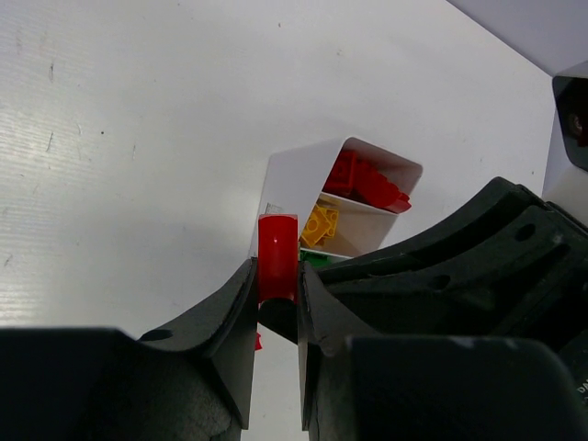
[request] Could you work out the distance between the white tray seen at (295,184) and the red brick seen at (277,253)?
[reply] about 198 mm
